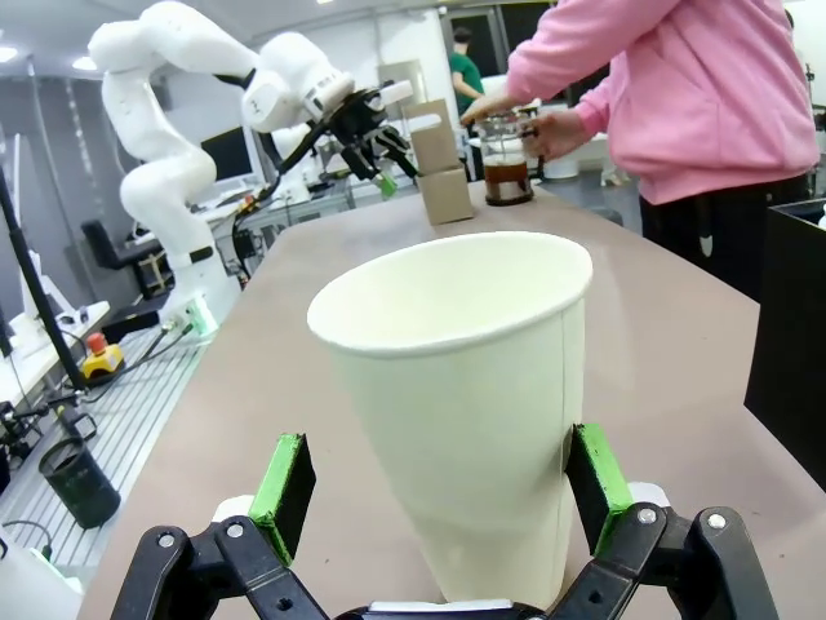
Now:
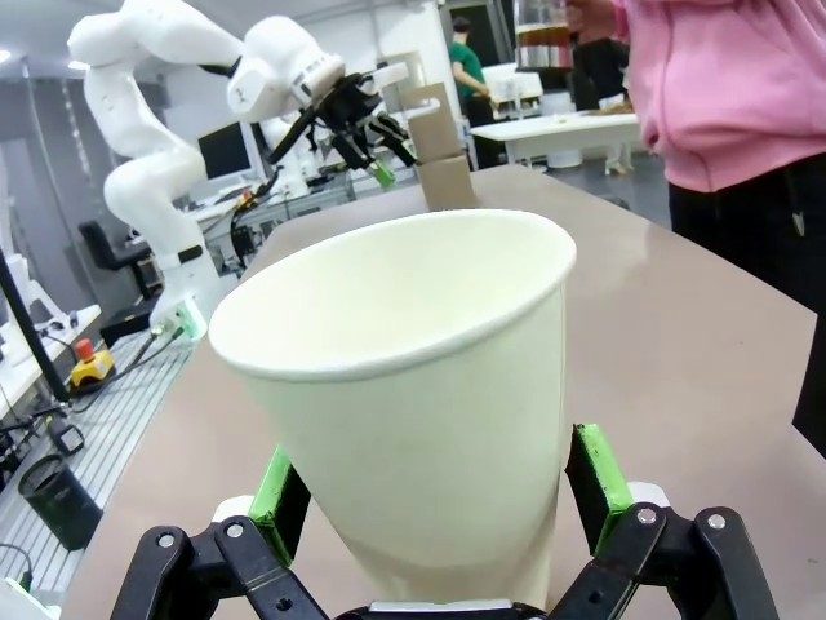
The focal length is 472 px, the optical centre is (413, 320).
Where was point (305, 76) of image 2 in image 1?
[317, 91]
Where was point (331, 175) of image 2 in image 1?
[331, 181]
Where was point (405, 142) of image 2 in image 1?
[407, 153]
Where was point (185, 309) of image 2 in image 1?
[195, 307]
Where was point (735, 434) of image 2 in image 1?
[691, 412]
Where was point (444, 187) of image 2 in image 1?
[444, 199]
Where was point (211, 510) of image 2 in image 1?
[238, 475]
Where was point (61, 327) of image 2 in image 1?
[71, 321]
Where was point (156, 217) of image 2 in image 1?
[170, 218]
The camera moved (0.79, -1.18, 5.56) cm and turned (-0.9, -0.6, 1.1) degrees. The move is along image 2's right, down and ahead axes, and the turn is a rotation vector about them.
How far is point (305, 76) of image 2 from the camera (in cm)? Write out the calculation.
Match in image 1: (317, 91)
Lens distortion: too large to triangulate
Depth ≈ 61.3 cm
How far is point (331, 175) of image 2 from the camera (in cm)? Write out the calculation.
Match in image 1: (331, 181)
Lens distortion: small
Without the rotation = (331, 181) rotated by (0.9, 0.6, -1.1) degrees = (333, 175)
Parallax in x = 333 - 331 = 2 px, too small to triangulate
Depth ≈ 280.8 cm
